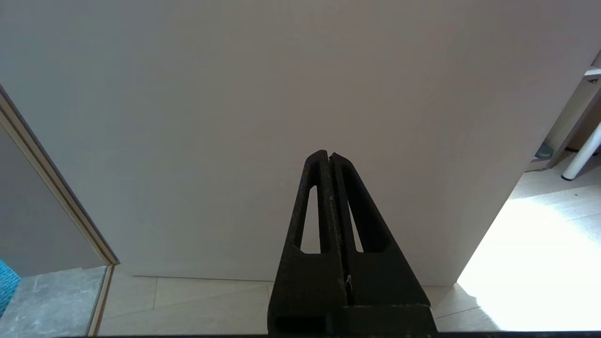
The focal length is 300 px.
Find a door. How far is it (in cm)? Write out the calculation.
Position in the image: (235, 118)
Edges: (42, 142), (539, 142)
Apparent span = 539 - 42 = 497 px
True span ~ 93.4 cm
Depth = focal length * true span / apparent span = 300 * 93.4 / 497 = 56.4 cm
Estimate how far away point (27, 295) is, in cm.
83.4
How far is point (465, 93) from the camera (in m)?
0.49
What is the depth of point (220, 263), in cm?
82.1
